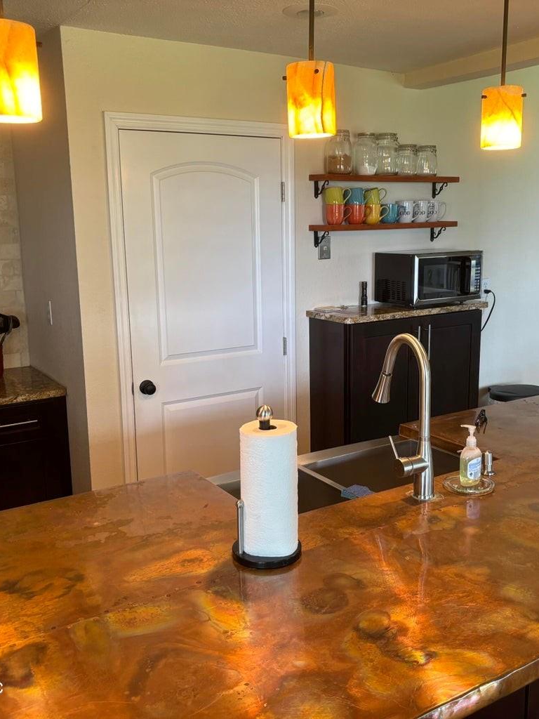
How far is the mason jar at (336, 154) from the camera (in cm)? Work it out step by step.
Edges: (339, 129), (339, 174)
True span ≈ 21.9 cm
Span in pixels = 174 - 129 = 45 px
Focal length ≈ 720 px
Depth = focal length * true span / span in pixels = 720 * 21.9 / 45 = 350.4 cm
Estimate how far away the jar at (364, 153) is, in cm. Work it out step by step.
Edges: (366, 132), (366, 175)
True span ≈ 22.0 cm
Span in pixels = 175 - 132 = 43 px
Depth = focal length * true span / span in pixels = 720 * 22.0 / 43 = 368.4 cm
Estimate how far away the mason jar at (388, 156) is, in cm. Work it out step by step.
Edges: (386, 132), (386, 175)
True span ≈ 22.1 cm
Span in pixels = 175 - 132 = 43 px
Depth = focal length * true span / span in pixels = 720 * 22.1 / 43 = 370.0 cm
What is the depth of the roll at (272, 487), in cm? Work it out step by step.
Edges: (270, 418), (270, 558)
True span ≈ 32.0 cm
Span in pixels = 558 - 418 = 140 px
Depth = focal length * true span / span in pixels = 720 * 32.0 / 140 = 164.6 cm
